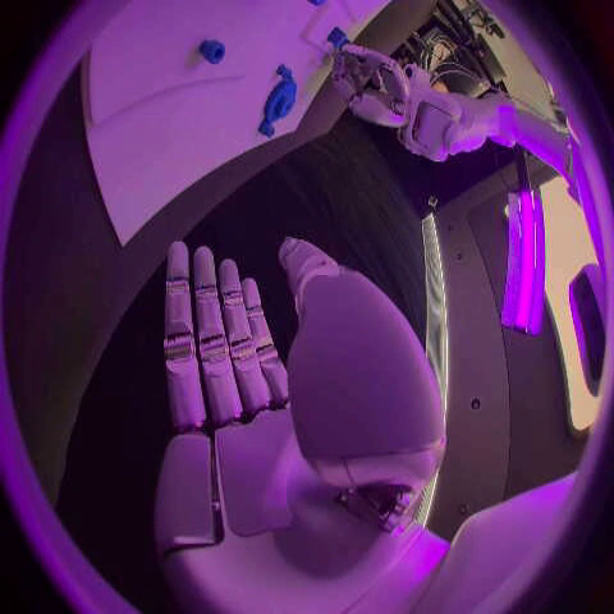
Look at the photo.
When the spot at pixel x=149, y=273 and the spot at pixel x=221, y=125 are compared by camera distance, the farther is the spot at pixel x=149, y=273.
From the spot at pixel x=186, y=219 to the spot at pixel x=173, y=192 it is 0.085m.
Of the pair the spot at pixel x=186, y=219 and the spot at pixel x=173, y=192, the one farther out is the spot at pixel x=186, y=219.
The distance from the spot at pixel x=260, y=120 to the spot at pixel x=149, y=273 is 0.248m.
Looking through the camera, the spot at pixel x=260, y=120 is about 0.197m away.
